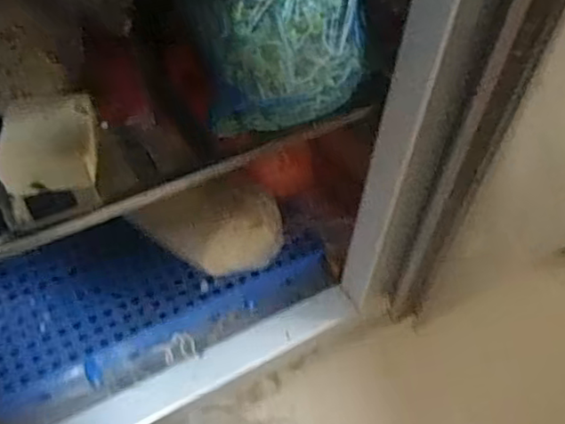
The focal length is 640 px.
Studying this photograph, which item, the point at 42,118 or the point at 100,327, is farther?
the point at 100,327

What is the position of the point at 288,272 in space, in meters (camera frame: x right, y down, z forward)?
(0.010, 0.092, 0.981)

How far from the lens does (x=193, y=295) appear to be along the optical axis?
35.67 inches

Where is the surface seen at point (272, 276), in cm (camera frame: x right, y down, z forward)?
(-1.5, 9.8, 97.7)

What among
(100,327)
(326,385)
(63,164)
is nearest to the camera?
(63,164)

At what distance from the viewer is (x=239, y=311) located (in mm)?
966

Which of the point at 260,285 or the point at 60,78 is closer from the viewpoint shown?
the point at 60,78

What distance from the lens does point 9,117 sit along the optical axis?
573 mm

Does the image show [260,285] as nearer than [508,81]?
No

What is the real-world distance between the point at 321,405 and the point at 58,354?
0.454 metres

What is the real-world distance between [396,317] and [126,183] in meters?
0.536

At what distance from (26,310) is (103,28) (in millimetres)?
408

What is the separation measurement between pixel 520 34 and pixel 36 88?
0.425m

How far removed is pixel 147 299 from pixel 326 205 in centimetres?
29.9

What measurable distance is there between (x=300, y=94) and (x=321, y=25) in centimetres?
5.8

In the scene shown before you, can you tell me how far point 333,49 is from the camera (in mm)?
525

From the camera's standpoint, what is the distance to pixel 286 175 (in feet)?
3.119

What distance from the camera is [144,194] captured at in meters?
0.586

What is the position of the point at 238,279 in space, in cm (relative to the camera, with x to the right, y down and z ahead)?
(-6.3, 9.7, 92.5)

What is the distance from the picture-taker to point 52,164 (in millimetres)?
566

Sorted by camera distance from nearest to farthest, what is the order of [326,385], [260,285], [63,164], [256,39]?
1. [256,39]
2. [63,164]
3. [260,285]
4. [326,385]

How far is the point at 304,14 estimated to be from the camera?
0.512 metres

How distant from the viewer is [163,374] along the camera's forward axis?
0.865 metres
